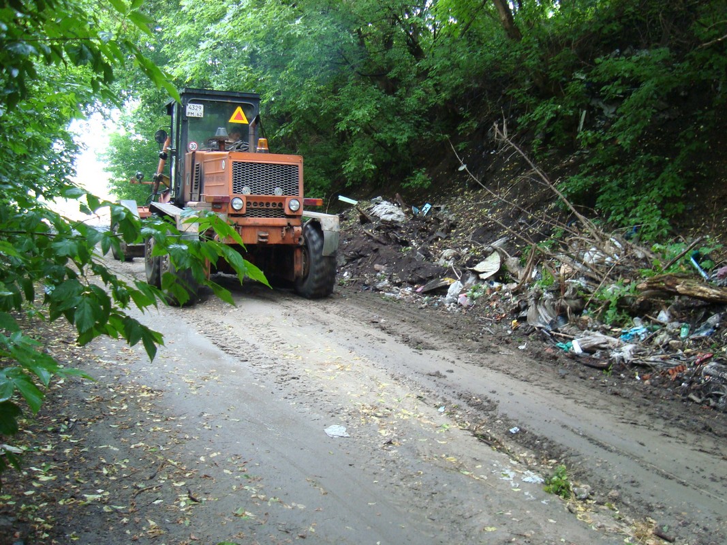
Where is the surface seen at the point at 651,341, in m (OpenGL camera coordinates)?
(3.40, -0.82, -7.13)

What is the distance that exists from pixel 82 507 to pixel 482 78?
44.6ft

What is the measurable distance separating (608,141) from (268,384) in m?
8.65

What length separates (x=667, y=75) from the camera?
9.48m

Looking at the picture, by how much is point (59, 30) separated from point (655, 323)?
23.2ft

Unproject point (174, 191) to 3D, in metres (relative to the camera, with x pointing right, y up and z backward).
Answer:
(-3.26, 1.39, -10.41)

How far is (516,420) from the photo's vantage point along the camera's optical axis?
5.10 m

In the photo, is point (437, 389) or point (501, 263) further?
point (501, 263)

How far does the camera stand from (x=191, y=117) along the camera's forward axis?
10023mm

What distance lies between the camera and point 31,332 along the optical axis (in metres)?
6.52

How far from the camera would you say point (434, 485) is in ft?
13.0

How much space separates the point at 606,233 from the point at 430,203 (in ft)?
19.7

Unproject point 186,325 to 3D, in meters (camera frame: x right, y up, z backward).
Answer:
(-2.25, -0.68, -7.64)

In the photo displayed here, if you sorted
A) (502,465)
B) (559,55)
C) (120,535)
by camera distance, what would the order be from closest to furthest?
(120,535), (502,465), (559,55)

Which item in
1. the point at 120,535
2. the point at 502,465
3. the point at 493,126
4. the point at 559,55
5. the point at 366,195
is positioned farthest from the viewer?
the point at 366,195

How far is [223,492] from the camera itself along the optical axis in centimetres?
370

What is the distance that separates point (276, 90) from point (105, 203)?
13178 millimetres

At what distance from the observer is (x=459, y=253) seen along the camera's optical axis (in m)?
11.4

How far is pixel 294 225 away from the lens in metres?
9.65

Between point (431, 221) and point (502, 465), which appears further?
point (431, 221)

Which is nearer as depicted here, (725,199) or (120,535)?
(120,535)

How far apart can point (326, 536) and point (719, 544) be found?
7.43ft

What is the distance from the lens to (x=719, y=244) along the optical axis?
783cm
